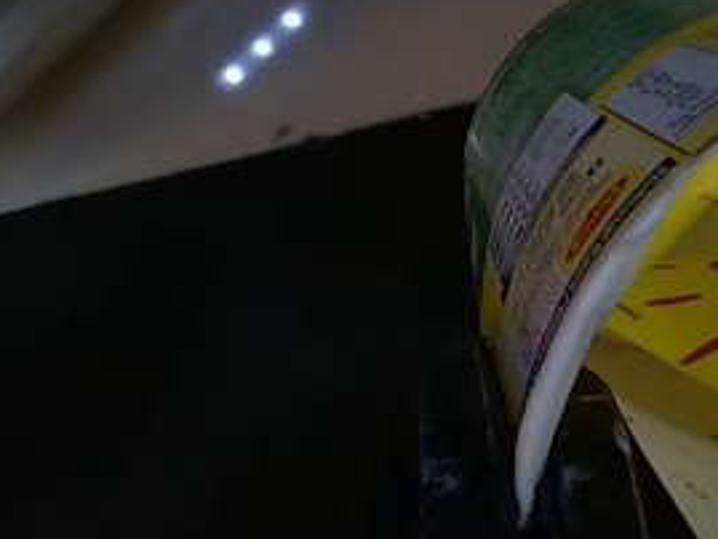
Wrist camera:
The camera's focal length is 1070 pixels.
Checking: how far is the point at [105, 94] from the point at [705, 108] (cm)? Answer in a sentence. The vector from the point at [105, 94] to the point at [705, 108] has a length of 59.3 centimetres.
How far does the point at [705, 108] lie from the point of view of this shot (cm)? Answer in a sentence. Seen from the camera, the point at [705, 108] lies at a depth of 7.9 centimetres.
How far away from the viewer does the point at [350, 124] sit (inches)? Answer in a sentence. The range from the camera to the point at [350, 124] is 25.2 inches.
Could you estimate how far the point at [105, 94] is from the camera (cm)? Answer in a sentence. In camera coordinates, the point at [105, 94] has a depth of 63.8 centimetres.
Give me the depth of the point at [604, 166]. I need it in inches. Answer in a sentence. The point at [604, 166] has a depth from the camera of 3.5 inches.
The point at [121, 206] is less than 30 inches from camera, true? yes
